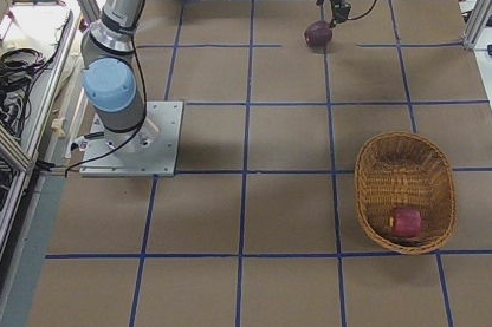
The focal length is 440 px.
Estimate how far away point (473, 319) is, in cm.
98.0
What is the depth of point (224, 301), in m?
1.004
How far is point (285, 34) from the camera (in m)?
1.448
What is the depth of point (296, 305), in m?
1.002
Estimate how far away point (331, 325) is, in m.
0.977
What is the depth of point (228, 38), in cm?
144.3
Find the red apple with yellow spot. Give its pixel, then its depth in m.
(405, 223), 1.008 m
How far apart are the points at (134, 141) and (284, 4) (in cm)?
74.4
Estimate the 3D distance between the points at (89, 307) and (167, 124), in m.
0.530
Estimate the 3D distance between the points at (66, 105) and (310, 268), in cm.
188.9
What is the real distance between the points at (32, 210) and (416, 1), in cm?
187.6
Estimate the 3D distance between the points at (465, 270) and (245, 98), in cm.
77.1
